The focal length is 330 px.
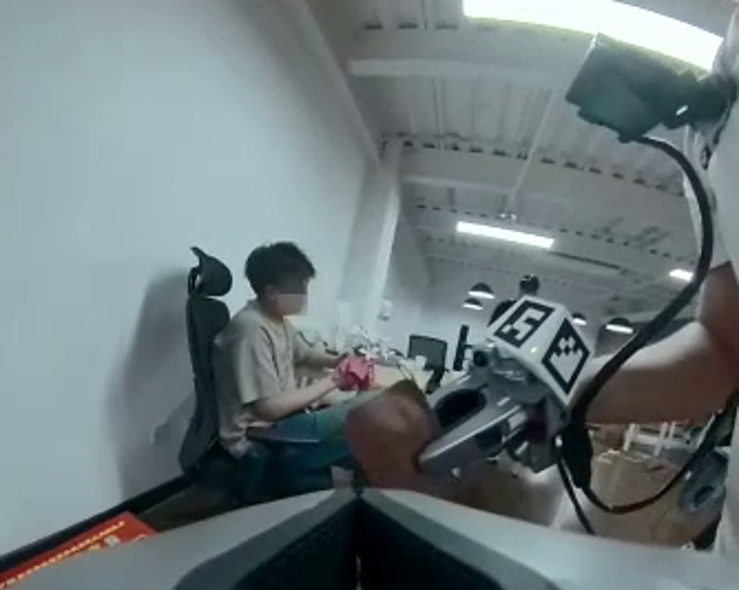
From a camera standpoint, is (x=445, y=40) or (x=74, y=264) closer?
(x=74, y=264)

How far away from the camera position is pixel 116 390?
37.42 inches

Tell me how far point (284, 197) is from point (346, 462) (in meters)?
1.42

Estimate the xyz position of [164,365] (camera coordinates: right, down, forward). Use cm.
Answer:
(-79.1, 25.9, 115.0)

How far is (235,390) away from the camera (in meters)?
0.99

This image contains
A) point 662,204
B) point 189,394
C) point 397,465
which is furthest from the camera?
point 662,204

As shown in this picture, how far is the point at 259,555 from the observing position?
0.06m

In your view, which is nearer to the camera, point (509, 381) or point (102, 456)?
point (509, 381)

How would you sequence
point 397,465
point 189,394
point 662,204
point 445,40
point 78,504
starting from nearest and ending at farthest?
point 397,465 → point 78,504 → point 189,394 → point 445,40 → point 662,204

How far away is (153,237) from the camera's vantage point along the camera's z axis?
1066mm

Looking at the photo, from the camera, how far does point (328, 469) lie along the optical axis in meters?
1.00

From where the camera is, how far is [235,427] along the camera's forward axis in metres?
0.98

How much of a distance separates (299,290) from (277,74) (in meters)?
1.23

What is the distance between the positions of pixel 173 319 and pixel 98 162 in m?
0.62

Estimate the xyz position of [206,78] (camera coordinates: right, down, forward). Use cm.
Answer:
(-63.8, -87.9, 115.6)

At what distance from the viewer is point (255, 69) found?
1.40 m

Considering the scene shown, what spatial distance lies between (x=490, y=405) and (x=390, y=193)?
2852 mm

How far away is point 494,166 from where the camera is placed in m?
3.03

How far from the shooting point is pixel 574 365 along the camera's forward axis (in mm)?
262

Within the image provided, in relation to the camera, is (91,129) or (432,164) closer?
(91,129)

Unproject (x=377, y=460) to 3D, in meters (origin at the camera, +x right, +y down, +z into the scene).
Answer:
(0.006, 0.130, 0.241)

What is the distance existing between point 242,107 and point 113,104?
63.8 cm

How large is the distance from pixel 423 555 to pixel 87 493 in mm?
1373
